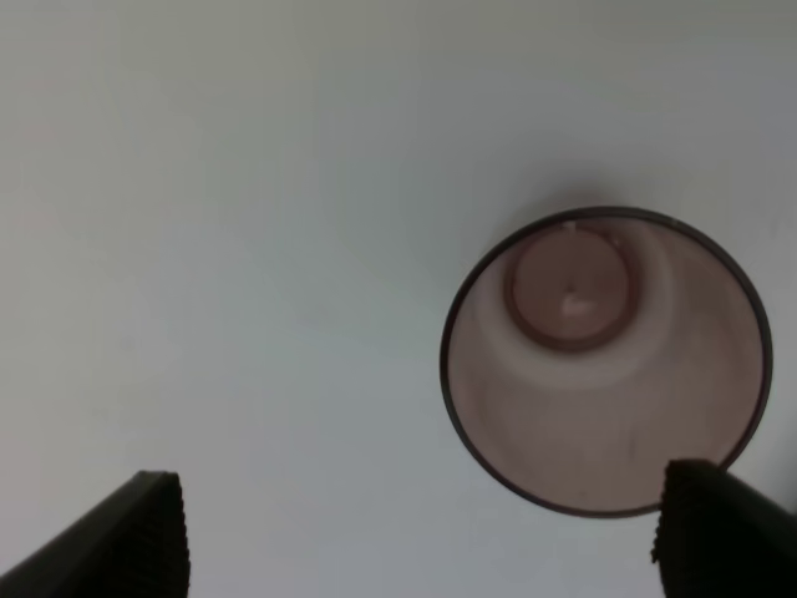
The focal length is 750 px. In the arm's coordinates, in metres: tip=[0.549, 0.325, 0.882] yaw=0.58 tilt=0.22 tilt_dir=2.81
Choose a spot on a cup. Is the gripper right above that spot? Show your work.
Cup: pixel (604, 361)
Going straight down, the gripper lands at: (448, 385)
Gap right in the image: about 0.048 m
Gap up in the image: about -0.024 m (measured in the arm's xy plane; from this camera angle, the point appears above the landing spot)
Image right, in the arm's axes = (cos(yaw), sin(yaw)) = (cos(0.58), sin(0.58)) = (0.836, 0.548)
Image up, in the arm's axes = (-sin(yaw), cos(yaw)) = (-0.548, 0.836)
Move = gap right * image right + gap up * image up = 0.048 * (0.836, 0.548) + (-0.024) * (-0.548, 0.836) = (0.053, 0.006) m
New position = tip + move = (0.549, 0.325) + (0.053, 0.006) = (0.602, 0.331) m
Length of the move = sqrt(0.053^2 + 0.006^2) = 0.053 m
Lined up (within 0.02 m)? 0.053 >= 0.02, so no
